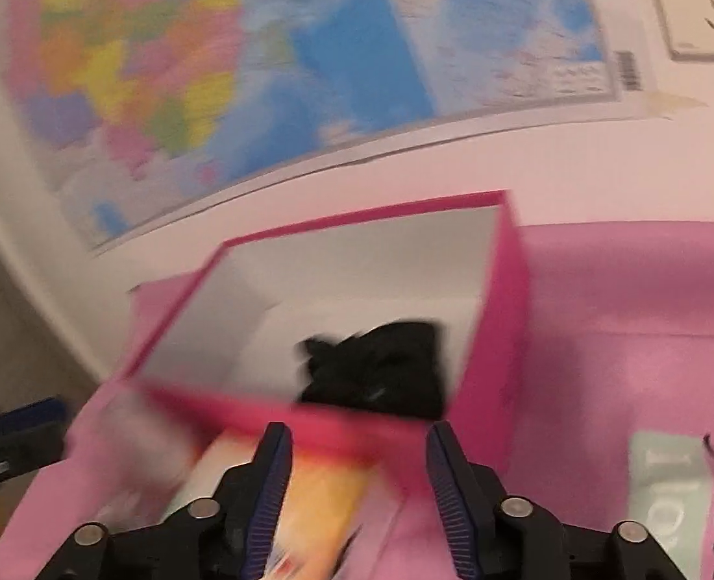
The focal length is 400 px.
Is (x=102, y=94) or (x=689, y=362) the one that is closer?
(x=689, y=362)

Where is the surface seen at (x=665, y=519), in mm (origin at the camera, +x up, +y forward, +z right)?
(-109, 128, 154)

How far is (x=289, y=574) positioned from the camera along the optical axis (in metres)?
0.15

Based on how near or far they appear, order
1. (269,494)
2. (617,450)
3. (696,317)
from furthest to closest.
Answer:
1. (696,317)
2. (617,450)
3. (269,494)

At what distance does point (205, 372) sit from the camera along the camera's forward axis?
0.36 m

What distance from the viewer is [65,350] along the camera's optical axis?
1.20m

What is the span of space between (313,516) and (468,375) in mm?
103

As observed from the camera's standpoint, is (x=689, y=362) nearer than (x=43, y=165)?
Yes

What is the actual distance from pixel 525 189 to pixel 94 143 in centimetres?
57.0

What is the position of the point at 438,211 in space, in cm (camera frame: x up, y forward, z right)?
(5.7, 27.7, 5.8)

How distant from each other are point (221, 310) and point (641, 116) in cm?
40.2

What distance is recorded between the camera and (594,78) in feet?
0.67

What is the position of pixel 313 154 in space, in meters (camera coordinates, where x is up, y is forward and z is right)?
(0.124, 0.349, -0.039)

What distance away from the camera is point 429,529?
0.19m

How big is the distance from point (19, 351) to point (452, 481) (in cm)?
157.3

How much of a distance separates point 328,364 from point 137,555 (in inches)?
8.44

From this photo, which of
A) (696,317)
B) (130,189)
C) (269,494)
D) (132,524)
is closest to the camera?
(269,494)

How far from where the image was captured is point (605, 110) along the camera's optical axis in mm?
215

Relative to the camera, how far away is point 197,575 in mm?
50

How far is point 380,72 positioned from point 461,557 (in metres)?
0.30

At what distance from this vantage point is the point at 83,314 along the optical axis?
105.2 cm

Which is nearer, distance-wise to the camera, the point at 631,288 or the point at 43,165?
the point at 631,288

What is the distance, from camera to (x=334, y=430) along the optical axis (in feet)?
0.57
